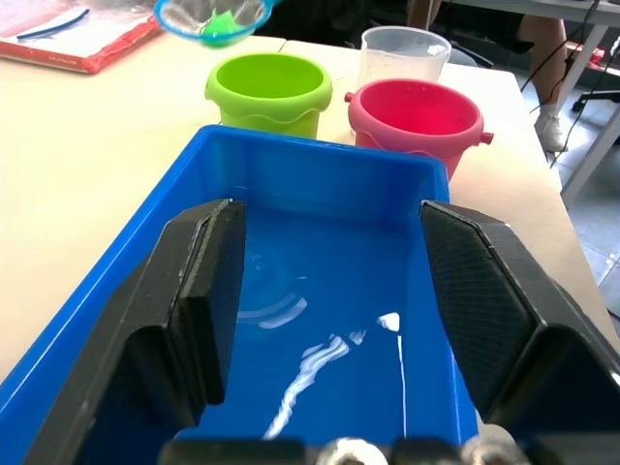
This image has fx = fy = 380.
Prompt: Camera-to-point at (x=259, y=286) range?
Response: 263 mm

Prompt: Give the depth of the point at (x=208, y=251) relative to the camera.
Response: 65 mm

Prompt: The point at (x=290, y=389) — depth?
Response: 212 mm

Prompt: distance the point at (x=208, y=251) and the point at (x=239, y=209)
Response: 23 mm

Prompt: Which of these two is further from the camera: the point at (x=385, y=211), the point at (x=239, y=209)?
Response: The point at (x=385, y=211)

Prompt: distance the point at (x=228, y=232) and the point at (x=259, y=286)
Response: 195 mm

Prompt: The point at (x=228, y=232) and the point at (x=539, y=187): which one is nearer to the camera?
Response: The point at (x=228, y=232)

